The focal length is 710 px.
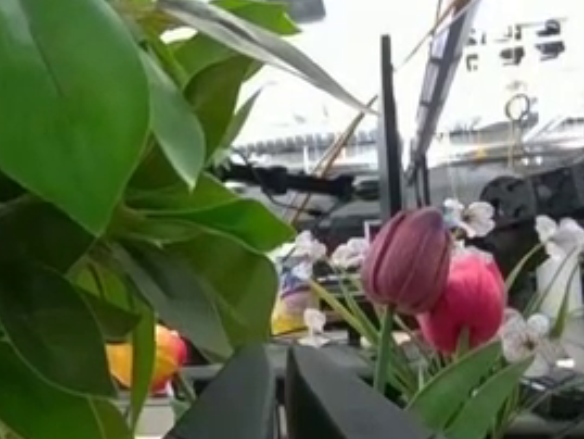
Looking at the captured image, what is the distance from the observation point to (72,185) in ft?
0.260

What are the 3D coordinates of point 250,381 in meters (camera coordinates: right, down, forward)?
(-0.005, 0.021, 0.089)

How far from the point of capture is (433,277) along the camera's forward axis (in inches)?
12.46

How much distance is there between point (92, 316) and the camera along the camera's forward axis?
119 millimetres

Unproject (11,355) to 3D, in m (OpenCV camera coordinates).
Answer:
(-0.049, 0.024, 0.117)

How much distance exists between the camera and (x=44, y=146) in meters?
0.079

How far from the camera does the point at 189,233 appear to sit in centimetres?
14.8

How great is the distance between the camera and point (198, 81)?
12.8 cm

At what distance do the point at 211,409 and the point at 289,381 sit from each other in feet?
0.053

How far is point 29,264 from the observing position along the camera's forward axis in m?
0.120

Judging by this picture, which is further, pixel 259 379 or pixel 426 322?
pixel 426 322

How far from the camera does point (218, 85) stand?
5.16 inches

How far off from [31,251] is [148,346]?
0.165 ft

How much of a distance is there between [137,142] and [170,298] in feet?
0.159

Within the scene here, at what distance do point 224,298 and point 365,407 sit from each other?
0.219ft

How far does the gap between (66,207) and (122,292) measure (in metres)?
0.085

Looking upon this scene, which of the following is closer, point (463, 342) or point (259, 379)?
point (259, 379)

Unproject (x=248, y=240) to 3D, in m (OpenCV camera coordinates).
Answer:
(-0.010, 0.005, 0.152)

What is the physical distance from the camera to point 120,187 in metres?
0.082

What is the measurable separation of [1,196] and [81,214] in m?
0.051
